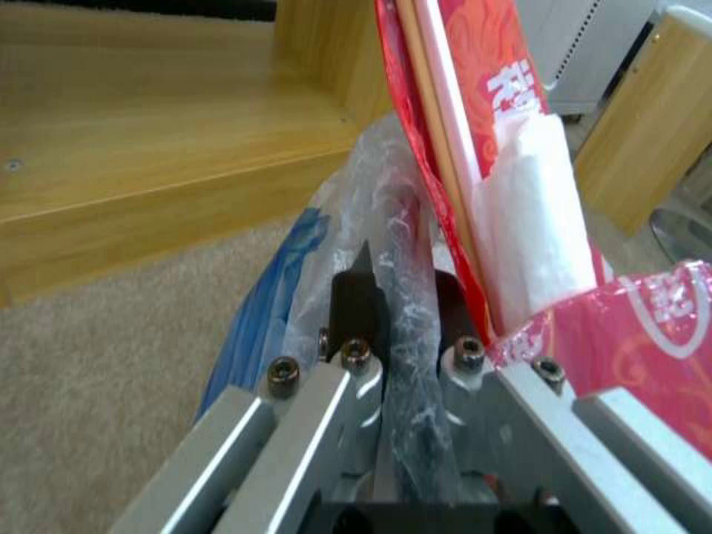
Q: ok so the spot at (703, 212) and the spot at (134, 485), which one is further away from the camera in this shot
Options: the spot at (134, 485) | the spot at (703, 212)
A: the spot at (703, 212)
Q: Is it the case that the spot at (19, 88) is closer to the camera than the spot at (337, 59)?
Options: No | Yes
A: Yes
Q: For the log: distance between the spot at (703, 212) and the spot at (337, 59)?
Options: 0.390 metres | 1.580 metres | 3.178 metres | 0.785 metres
A: 1.580 metres
Q: Based on this photo, what's the distance between the spot at (57, 335) and the spot at (134, 485)?
Options: 0.163 metres | 0.245 metres | 0.108 metres
A: 0.163 metres
Q: Under 1 metre from the camera, the spot at (315, 84)?
Options: No | Yes
A: Yes
